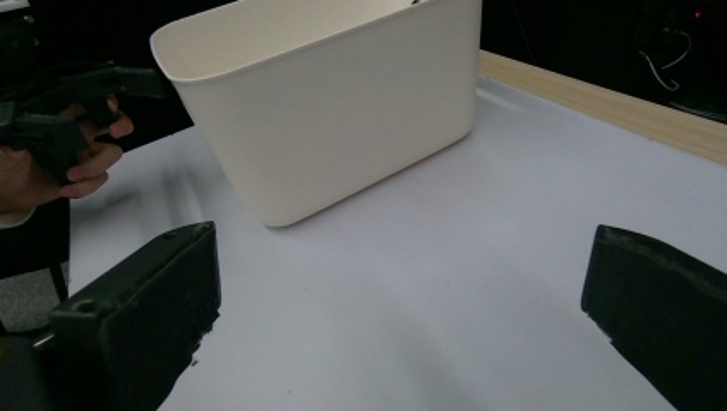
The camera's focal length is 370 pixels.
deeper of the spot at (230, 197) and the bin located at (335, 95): the spot at (230, 197)
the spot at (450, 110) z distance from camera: 13.4 in
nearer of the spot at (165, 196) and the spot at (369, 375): the spot at (369, 375)
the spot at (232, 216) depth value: 14.2 in
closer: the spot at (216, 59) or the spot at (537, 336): the spot at (537, 336)
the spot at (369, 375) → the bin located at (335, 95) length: 7.5 in
